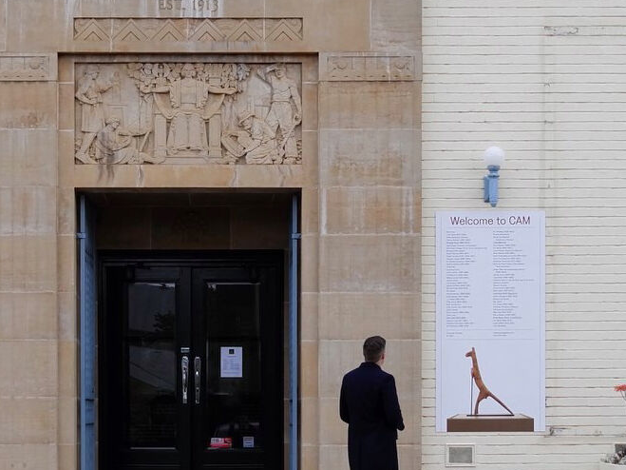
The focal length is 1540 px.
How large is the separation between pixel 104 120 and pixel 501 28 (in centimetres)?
363

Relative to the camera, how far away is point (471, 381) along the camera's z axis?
44.8 ft

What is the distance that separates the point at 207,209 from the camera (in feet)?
49.5

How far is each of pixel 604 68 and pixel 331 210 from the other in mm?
2767

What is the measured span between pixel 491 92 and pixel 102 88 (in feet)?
11.4

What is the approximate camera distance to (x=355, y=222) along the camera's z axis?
13469 millimetres

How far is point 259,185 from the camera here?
13.5m

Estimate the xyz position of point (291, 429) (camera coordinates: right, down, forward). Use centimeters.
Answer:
(-21, 182, 1456)

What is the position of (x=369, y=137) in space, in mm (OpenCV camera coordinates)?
(497, -851, 13487)

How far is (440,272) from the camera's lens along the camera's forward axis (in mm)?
13647

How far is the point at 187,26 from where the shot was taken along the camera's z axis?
13.4 metres

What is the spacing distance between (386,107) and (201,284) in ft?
9.85

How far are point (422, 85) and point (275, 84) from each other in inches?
51.1

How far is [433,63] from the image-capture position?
45.0ft

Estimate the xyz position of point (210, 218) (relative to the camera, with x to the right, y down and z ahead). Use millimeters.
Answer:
(-1007, -162, 15106)

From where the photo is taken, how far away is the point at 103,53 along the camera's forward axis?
1336 centimetres

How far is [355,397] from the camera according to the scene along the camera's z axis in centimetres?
1162

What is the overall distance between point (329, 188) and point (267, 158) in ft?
2.02
